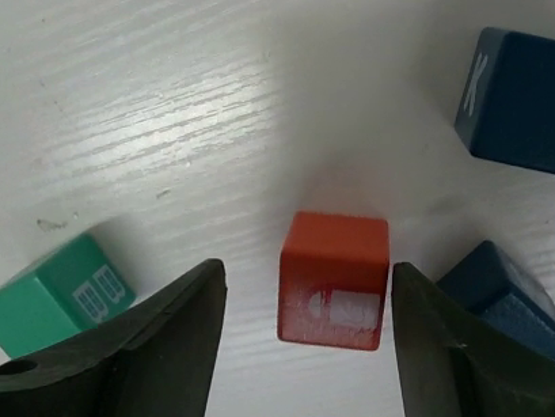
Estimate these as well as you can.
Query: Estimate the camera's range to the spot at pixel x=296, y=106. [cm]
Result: Close to 16 cm.
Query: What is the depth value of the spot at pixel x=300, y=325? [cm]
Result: Approximately 15 cm.
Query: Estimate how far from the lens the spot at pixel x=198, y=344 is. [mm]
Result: I'd say 121 mm.
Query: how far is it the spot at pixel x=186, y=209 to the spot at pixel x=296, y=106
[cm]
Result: Straight line: 5 cm.
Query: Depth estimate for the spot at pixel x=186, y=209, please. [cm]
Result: Roughly 18 cm.
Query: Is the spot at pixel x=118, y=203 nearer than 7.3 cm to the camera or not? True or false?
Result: False
